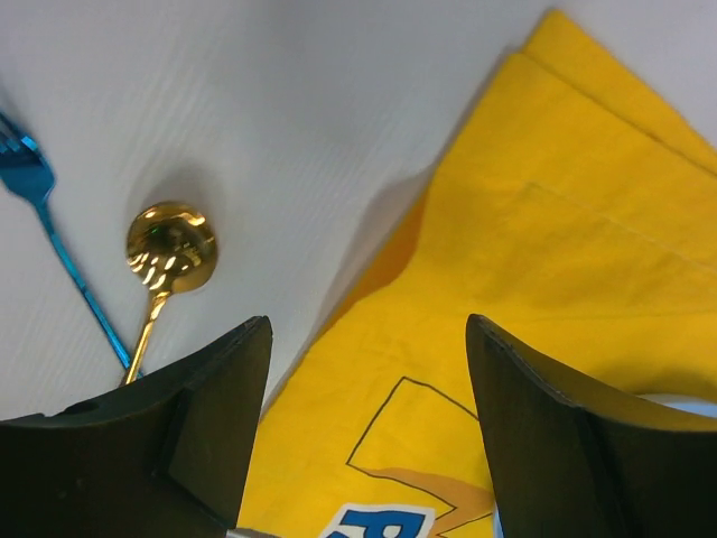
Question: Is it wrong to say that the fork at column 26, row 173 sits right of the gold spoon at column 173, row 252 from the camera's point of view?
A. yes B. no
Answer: A

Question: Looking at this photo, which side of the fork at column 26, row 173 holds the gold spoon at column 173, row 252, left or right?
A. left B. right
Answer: B

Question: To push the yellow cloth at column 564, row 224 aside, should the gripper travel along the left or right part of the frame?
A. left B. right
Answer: B

